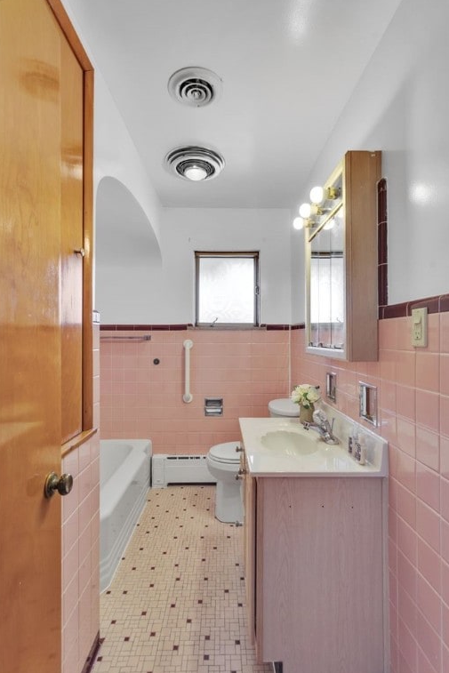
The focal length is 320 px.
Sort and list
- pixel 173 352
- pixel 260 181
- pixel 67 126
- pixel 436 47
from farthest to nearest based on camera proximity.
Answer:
pixel 173 352, pixel 260 181, pixel 67 126, pixel 436 47

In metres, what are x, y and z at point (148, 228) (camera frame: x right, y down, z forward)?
(-0.56, -0.80, 2.36)

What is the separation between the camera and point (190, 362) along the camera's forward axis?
110 inches

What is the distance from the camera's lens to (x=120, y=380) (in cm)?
280

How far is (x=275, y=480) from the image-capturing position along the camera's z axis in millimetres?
1163

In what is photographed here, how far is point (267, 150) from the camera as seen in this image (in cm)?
192

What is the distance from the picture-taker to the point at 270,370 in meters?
2.81

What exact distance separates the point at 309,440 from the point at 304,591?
0.64 meters

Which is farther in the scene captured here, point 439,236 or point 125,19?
point 125,19

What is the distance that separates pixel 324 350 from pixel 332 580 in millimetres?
912

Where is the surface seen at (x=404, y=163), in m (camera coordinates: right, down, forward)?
(0.60, -0.58, 1.07)

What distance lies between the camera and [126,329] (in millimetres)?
2824

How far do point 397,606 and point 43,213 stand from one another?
5.34 ft

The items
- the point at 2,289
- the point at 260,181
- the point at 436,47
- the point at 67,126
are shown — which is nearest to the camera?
the point at 2,289

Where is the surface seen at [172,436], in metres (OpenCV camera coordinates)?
(-0.46, 0.87, 2.78)

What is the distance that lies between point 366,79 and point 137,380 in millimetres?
2472

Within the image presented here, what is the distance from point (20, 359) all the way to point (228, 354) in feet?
7.09

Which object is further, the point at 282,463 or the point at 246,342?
the point at 246,342

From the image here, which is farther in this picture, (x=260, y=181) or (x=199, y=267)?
(x=199, y=267)

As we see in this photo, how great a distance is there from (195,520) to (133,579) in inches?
23.5

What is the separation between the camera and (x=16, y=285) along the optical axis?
2.27 feet

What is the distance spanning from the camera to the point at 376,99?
1.24m

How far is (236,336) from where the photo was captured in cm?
281
